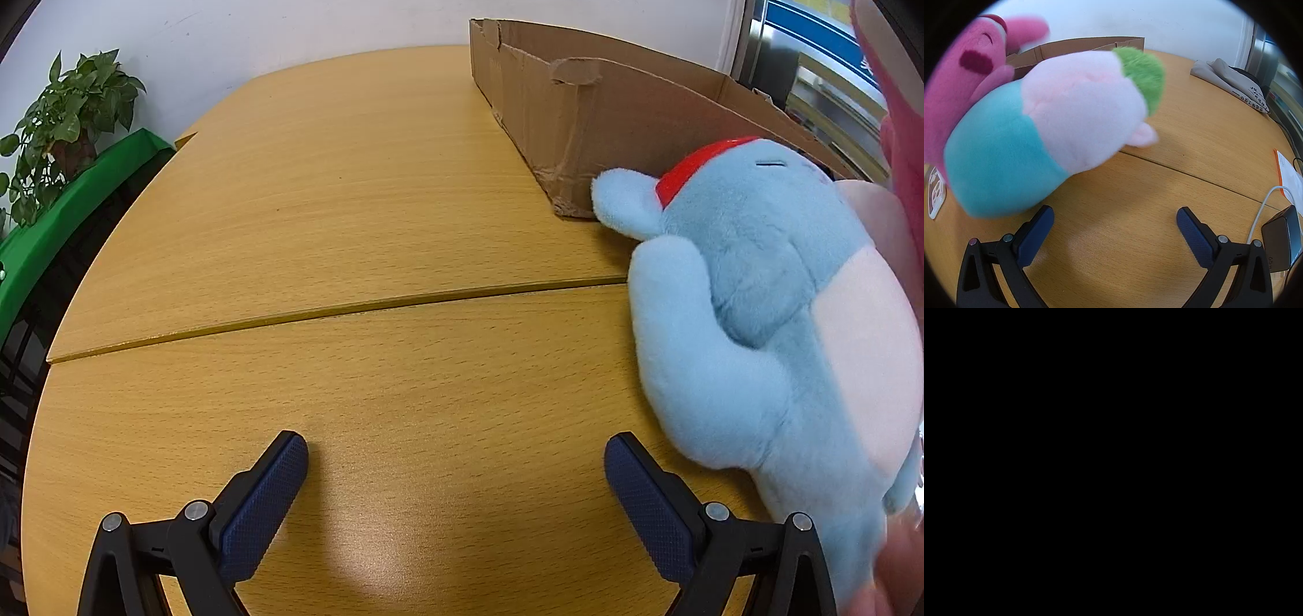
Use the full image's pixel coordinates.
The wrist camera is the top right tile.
Question: Need the closer of the box at (1075, 47) and point (1123, 121) to the camera.
Answer: point (1123, 121)

Question: Which has the larger depth value, point (1095, 57) or point (1221, 180)?
Answer: point (1221, 180)

Question: nearer the camera? point (1136, 91) or point (1232, 129)
Answer: point (1136, 91)

Question: What distance separates point (1065, 77) from the camera, in m? Digits only.
Answer: 0.060

Question: What distance is point (1027, 240) from the camera at, in m? Digits only.
Answer: 0.064

Question: Say how far the box at (1075, 47) is from point (1136, 91). Answer in m. Digits only.
Answer: 0.474

